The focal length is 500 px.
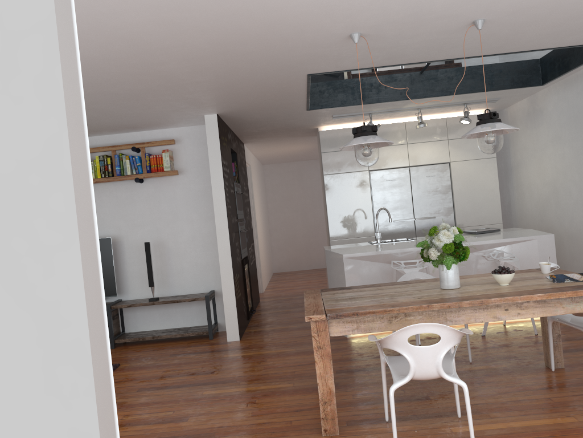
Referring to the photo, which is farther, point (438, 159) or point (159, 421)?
point (438, 159)

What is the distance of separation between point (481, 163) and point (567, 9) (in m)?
3.77

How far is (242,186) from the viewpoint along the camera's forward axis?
23.6ft

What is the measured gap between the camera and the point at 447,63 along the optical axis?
18.2ft

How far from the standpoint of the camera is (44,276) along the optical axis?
3.67 ft

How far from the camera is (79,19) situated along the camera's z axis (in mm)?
2750

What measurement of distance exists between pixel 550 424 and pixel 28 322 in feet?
9.41

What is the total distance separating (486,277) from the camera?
3699 millimetres

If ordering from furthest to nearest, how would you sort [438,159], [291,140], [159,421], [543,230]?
[291,140] > [438,159] > [543,230] > [159,421]

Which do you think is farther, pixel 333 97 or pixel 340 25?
pixel 333 97

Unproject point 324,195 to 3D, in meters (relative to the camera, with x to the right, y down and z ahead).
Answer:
(0.47, -0.34, 7.18)

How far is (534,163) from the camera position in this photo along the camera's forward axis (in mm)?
6405

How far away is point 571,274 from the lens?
10.8ft

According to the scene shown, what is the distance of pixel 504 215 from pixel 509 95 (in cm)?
206

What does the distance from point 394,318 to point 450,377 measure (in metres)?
0.46

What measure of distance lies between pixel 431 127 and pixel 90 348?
652cm

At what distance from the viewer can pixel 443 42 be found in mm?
3803

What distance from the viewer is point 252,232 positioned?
26.1ft

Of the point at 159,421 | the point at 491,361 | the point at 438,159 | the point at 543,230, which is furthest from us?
the point at 438,159

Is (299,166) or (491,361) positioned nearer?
(491,361)

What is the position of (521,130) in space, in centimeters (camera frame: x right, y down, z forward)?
(305, -117, 668)

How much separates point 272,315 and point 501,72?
4109 millimetres

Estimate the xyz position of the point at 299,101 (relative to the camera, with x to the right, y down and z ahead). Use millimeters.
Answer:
(81, -1239, 5322)
